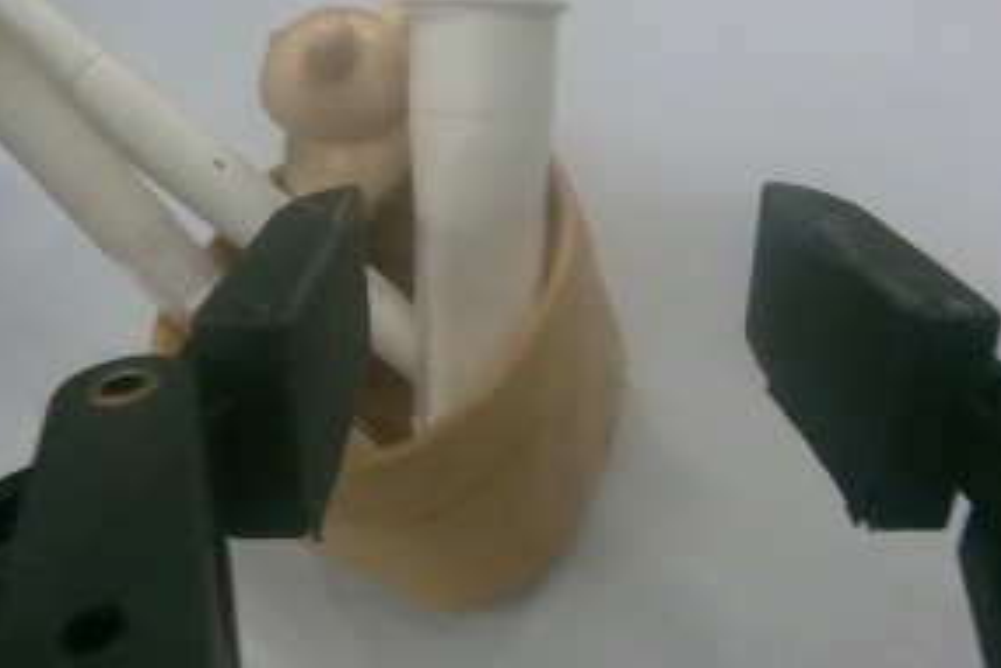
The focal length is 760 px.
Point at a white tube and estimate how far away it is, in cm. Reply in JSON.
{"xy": [477, 29], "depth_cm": 11.6}
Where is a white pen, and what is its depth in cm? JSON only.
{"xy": [169, 148], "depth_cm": 12.0}
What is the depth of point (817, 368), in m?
0.09
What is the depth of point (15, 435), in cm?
21.0
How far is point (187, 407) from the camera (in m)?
0.07
